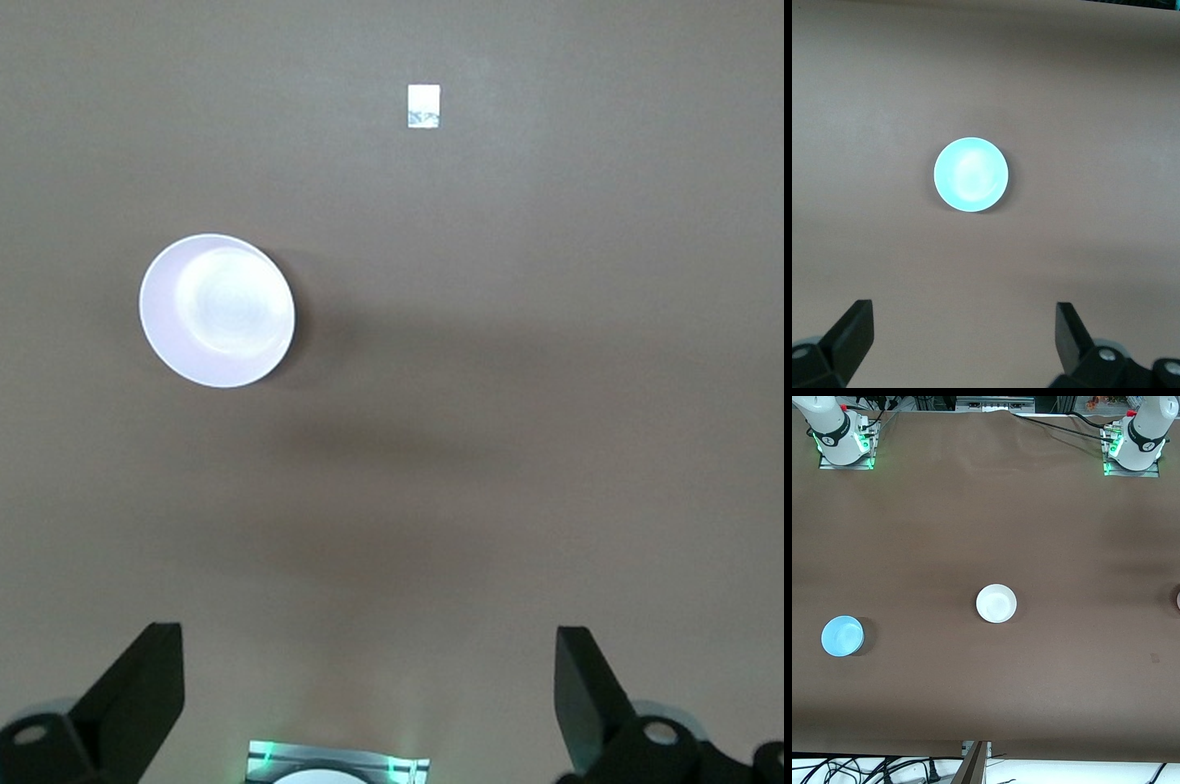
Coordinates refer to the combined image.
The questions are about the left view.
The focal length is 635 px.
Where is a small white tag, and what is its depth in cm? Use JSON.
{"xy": [425, 108], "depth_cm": 48.0}
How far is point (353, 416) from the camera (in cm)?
56.6
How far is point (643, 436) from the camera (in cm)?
57.4
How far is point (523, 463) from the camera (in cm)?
58.2
